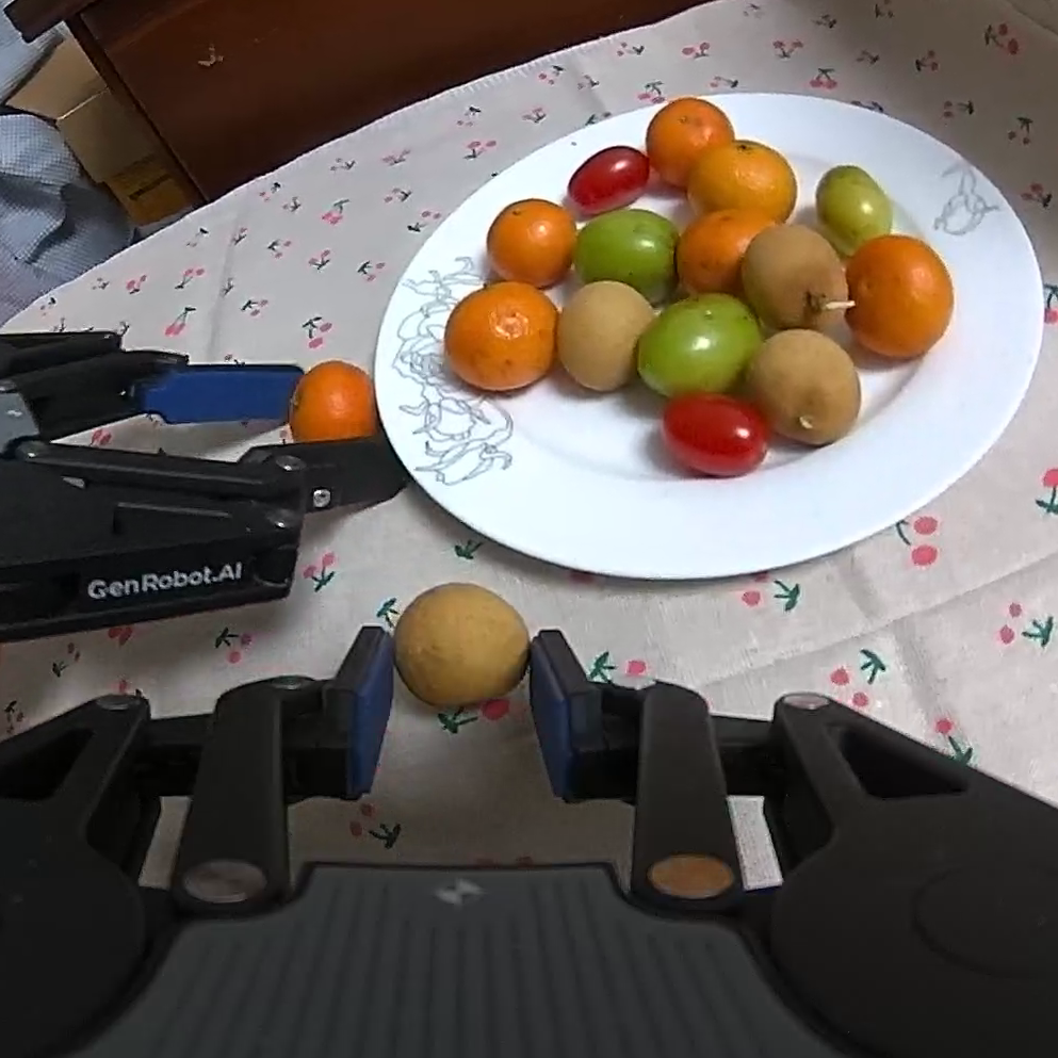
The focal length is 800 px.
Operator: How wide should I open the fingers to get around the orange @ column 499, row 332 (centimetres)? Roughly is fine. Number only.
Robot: 3
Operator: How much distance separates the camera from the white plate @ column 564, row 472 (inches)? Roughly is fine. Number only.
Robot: 8
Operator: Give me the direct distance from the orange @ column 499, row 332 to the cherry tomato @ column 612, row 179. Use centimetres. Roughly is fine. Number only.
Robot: 9
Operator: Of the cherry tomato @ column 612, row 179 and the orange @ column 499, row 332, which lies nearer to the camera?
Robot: orange
